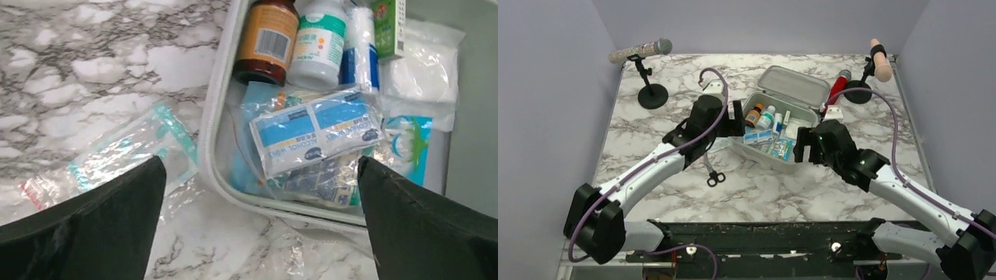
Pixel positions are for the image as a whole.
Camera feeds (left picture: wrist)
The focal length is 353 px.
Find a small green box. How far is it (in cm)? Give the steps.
Location: (390, 23)
Edge pixels: (374, 26), (405, 26)
Span in the image = 405 − 374 = 31 px
Physical span ≈ 2.8 cm
Depth = focal length × physical span ÷ span in the image = 353 × 2.8 ÷ 31 = 31.9 cm
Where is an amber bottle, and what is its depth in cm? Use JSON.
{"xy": [267, 31], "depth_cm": 27.9}
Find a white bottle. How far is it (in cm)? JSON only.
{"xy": [318, 31], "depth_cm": 29.3}
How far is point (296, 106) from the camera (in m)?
0.30
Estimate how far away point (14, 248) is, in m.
0.06
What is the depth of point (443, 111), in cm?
35.6
